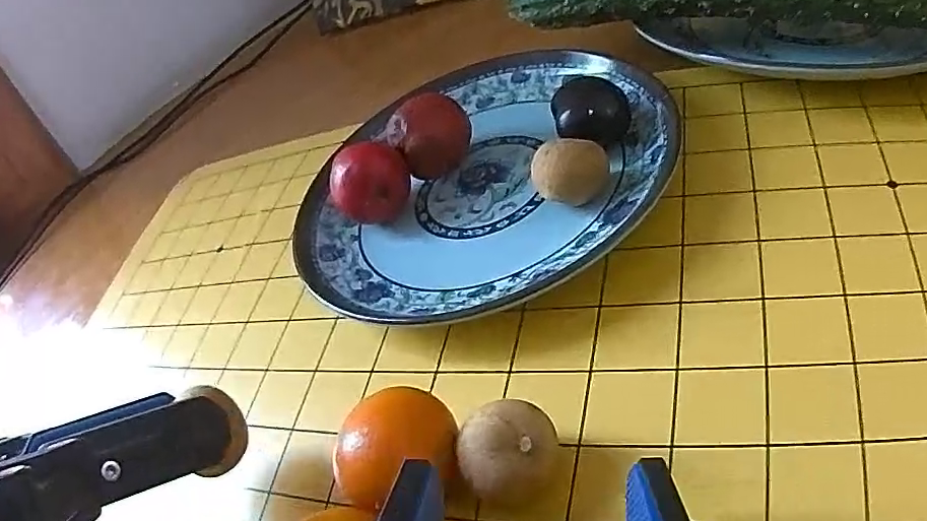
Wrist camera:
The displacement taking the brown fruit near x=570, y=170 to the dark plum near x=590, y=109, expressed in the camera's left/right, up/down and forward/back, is 0.008 meters to the right, 0.024 meters up and 0.011 meters forward.
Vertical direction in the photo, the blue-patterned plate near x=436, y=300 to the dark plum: up.
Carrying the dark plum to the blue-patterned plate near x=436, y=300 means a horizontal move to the left in the frame.
